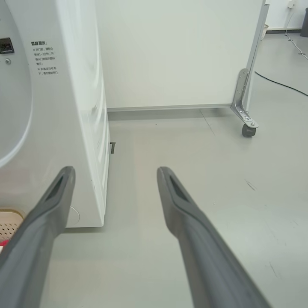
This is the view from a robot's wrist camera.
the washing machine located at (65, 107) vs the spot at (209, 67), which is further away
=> the spot at (209, 67)
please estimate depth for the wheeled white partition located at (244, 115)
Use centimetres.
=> 95.2 cm
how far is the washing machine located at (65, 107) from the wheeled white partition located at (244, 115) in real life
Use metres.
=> 0.812 m
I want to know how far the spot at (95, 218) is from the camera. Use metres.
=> 0.478 m
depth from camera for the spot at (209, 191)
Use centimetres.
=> 66.7 cm
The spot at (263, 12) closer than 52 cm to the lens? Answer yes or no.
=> no
